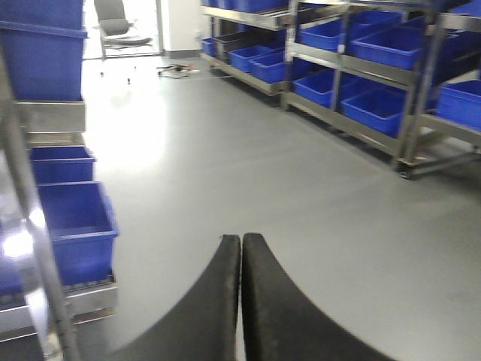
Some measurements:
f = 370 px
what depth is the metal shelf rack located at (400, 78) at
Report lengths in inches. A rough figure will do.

87 inches

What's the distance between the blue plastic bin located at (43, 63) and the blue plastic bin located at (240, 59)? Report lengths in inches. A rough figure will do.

124 inches

